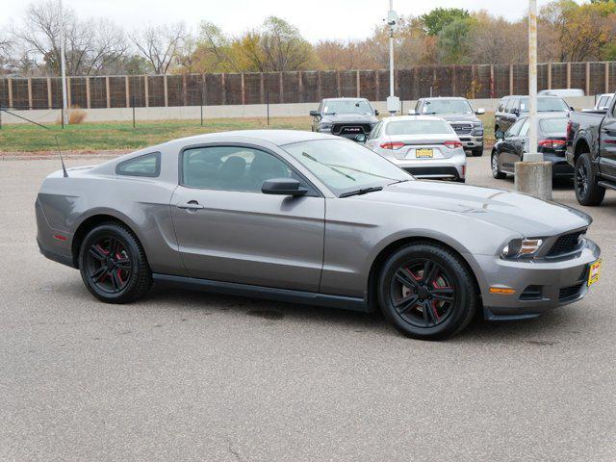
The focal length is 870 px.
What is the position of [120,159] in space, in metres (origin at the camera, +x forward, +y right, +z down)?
(7.77, -1.67, -0.64)

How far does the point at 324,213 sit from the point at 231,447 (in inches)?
99.7

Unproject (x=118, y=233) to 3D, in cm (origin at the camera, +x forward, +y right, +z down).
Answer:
(738, -160, 2)

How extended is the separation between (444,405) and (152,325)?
9.18 ft

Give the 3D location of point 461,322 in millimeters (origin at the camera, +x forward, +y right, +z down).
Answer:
(6023, 1061, 635)

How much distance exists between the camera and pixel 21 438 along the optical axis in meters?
4.48

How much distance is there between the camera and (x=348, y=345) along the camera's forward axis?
617cm

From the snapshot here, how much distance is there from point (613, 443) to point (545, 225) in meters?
2.16

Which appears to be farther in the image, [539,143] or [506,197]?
[539,143]

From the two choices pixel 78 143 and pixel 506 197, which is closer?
pixel 506 197

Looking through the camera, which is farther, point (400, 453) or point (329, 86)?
point (329, 86)

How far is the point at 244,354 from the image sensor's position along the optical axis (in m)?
5.98

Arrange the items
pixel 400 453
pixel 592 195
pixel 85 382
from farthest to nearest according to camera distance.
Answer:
1. pixel 592 195
2. pixel 85 382
3. pixel 400 453

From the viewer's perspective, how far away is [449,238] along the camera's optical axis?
237 inches

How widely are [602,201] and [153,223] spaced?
9.24 meters

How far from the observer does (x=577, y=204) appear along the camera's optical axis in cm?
1424

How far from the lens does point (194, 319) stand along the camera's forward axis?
7.05 meters

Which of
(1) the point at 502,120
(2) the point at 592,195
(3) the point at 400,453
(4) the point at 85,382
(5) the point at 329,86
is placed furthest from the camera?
(5) the point at 329,86

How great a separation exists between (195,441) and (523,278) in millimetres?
2634

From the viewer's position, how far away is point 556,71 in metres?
59.8

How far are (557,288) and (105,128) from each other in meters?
37.4

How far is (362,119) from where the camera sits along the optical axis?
27.1 meters

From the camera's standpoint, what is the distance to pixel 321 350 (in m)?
6.04
